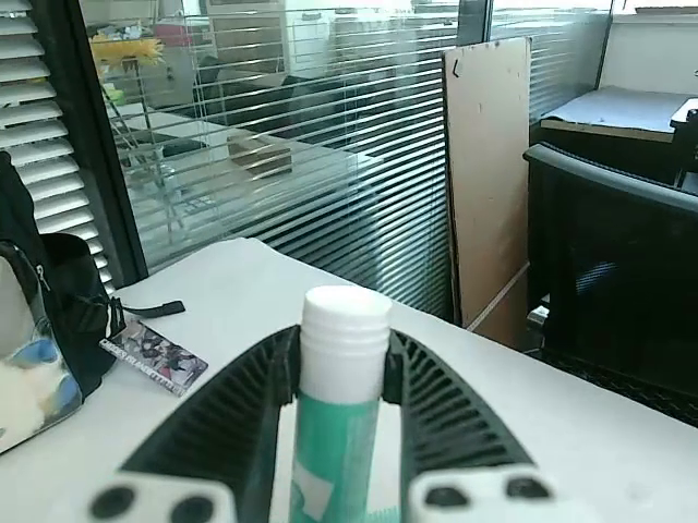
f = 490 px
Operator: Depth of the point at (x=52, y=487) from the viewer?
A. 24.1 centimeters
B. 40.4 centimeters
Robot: B
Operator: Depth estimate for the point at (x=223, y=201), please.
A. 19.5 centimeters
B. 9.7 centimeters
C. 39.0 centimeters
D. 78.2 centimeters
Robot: D
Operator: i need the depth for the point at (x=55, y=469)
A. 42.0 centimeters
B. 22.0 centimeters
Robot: A
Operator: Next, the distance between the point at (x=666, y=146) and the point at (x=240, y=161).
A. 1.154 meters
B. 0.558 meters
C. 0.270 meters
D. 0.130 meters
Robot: A
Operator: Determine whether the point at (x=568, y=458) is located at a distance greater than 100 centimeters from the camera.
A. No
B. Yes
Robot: A
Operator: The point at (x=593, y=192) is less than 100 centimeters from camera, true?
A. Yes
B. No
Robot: A
